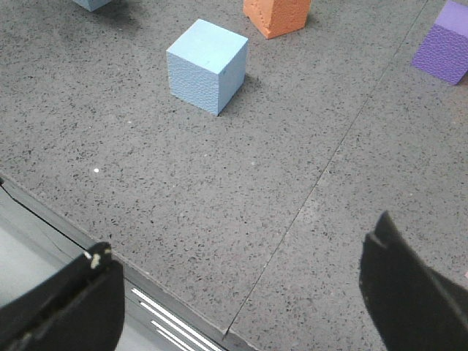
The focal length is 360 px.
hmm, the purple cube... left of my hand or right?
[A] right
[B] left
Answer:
[A] right
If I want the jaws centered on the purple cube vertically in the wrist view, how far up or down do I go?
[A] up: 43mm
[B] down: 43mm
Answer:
[A] up: 43mm
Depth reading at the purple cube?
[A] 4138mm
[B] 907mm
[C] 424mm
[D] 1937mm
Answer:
[C] 424mm
